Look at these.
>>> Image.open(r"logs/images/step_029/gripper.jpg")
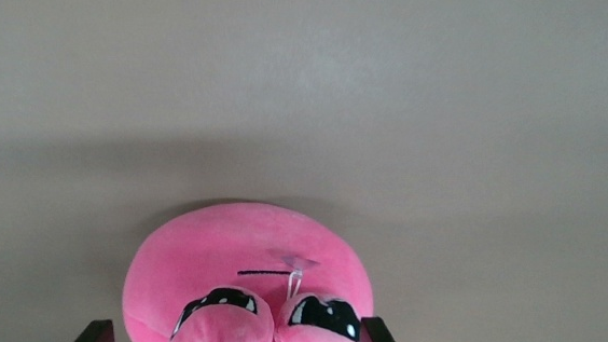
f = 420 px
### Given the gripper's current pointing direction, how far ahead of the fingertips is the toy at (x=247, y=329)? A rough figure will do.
About 5 cm.

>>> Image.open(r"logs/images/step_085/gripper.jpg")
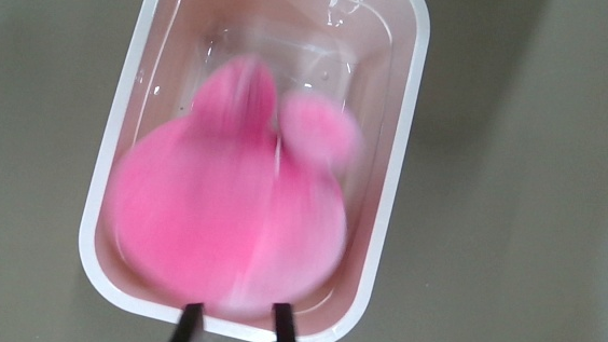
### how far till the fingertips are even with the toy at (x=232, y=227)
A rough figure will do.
About 12 cm, forward only.

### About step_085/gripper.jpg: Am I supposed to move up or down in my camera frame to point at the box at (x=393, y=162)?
Shift up.

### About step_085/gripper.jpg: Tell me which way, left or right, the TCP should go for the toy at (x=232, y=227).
Left for the toy at (x=232, y=227).

